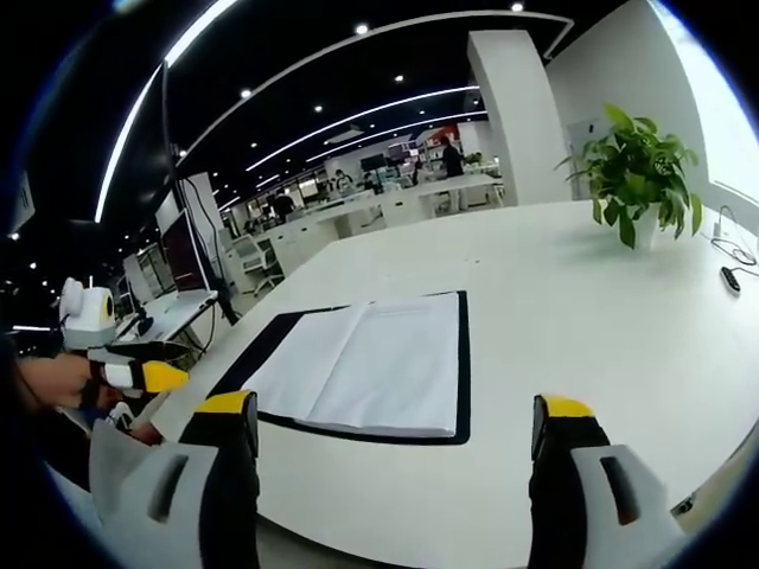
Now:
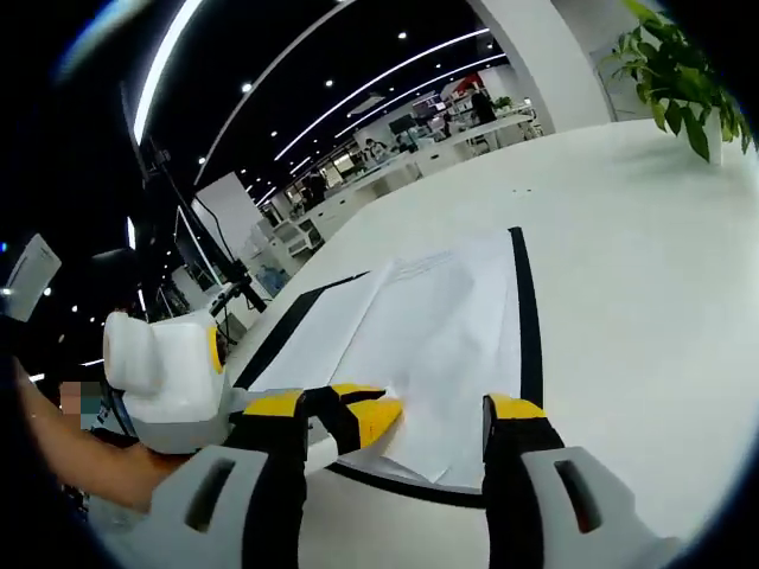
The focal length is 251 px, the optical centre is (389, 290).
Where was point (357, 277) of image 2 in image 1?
[335, 310]
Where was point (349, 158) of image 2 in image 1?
[314, 184]
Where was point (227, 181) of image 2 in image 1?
[198, 180]
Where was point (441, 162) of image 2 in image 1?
[405, 211]
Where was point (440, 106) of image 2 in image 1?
[414, 152]
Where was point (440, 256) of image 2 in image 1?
[405, 306]
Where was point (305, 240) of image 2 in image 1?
[261, 258]
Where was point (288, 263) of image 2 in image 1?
[240, 278]
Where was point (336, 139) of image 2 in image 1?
[307, 163]
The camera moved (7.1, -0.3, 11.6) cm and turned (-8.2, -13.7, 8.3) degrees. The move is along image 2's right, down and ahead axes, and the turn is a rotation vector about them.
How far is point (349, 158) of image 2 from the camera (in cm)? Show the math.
Match in image 1: (314, 184)
Lens distortion: too large to triangulate
Depth by eye ≈ 519.6 cm
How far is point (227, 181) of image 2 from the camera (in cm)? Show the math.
Match in image 1: (198, 180)
Lens distortion: too large to triangulate
Depth by eye ≈ 384.7 cm
